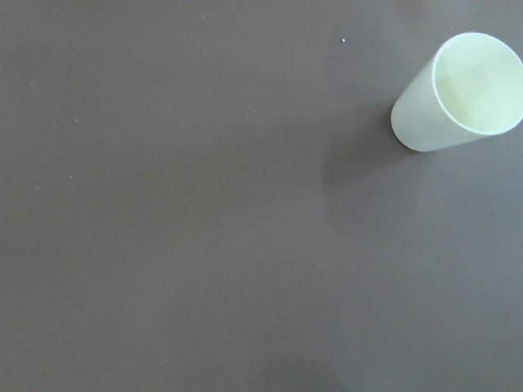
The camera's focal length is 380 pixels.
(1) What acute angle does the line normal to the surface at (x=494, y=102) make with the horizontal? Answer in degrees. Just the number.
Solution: 5
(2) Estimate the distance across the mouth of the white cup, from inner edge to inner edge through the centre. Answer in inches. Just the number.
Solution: 2.9
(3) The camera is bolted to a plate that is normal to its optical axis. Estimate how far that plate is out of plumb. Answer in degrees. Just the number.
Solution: 78
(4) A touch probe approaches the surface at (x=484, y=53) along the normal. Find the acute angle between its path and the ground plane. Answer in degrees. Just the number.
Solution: 7
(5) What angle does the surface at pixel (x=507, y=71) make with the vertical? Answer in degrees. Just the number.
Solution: 6
